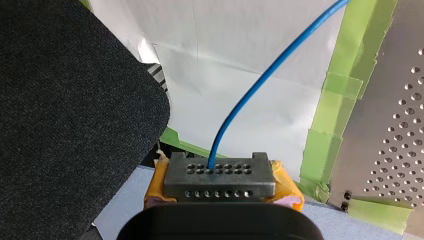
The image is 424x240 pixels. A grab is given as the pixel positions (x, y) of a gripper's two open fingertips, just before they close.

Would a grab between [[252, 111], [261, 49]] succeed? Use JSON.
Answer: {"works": false, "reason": "slips"}

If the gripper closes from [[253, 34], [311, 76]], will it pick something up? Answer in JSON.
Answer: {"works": true}

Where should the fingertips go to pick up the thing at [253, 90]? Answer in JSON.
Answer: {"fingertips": [[238, 68], [275, 99]]}

